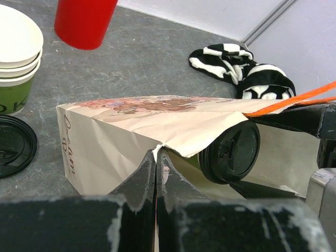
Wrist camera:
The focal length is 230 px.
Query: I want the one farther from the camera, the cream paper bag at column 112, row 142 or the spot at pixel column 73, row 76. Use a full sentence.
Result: For the cream paper bag at column 112, row 142 versus the spot at pixel column 73, row 76, the deeper object is the spot at pixel column 73, row 76.
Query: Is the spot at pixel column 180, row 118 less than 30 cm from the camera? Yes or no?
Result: yes
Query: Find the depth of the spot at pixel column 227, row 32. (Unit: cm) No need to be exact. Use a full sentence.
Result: The spot at pixel column 227, row 32 appears at a camera distance of 90 cm.
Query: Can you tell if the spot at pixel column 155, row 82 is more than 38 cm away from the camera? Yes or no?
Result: yes
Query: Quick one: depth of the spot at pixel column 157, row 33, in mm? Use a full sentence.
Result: From where the picture was taken, the spot at pixel column 157, row 33 is about 658 mm away.
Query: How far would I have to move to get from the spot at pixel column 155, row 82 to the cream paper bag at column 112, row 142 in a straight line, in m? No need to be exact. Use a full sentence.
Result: The spot at pixel column 155, row 82 and the cream paper bag at column 112, row 142 sit about 0.40 m from each other.
